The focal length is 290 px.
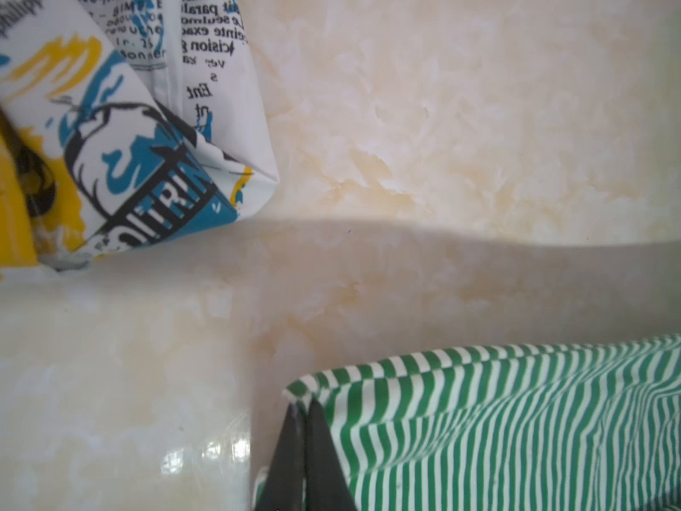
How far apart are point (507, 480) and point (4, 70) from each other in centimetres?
32.8

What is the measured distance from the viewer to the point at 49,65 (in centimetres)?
7.2

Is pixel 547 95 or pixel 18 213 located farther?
pixel 547 95

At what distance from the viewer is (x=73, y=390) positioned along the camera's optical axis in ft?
0.405

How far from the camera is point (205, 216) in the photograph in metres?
0.103

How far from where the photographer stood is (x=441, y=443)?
0.197 metres

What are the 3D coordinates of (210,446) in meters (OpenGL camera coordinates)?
(-0.071, -0.097, -0.147)

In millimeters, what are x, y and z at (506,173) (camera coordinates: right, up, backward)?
(110, 52, -209)

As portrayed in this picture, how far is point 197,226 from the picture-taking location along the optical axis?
10.4cm

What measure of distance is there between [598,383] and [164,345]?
0.303m

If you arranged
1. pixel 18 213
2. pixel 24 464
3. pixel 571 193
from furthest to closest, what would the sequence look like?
pixel 571 193, pixel 24 464, pixel 18 213

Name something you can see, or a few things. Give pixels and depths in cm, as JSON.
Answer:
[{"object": "printed garment", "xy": [127, 154], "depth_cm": 8.3}]

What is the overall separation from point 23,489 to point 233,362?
0.109 m

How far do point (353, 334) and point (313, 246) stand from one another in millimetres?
56

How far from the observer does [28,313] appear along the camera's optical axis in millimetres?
116

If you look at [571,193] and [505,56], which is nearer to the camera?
[505,56]

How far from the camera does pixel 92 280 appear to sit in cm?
12.5

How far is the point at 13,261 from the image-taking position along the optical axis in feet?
0.244
